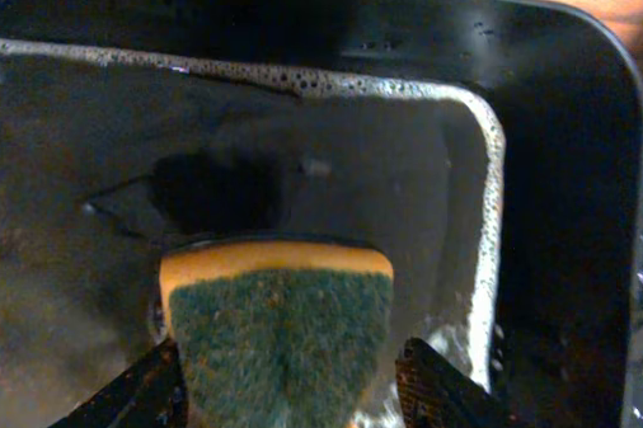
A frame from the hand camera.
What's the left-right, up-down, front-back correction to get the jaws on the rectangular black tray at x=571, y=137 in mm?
70 mm right, then 45 mm up, then 29 mm forward

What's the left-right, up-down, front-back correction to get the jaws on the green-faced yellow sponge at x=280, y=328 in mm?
2 mm left, then 17 mm up, then 9 mm back

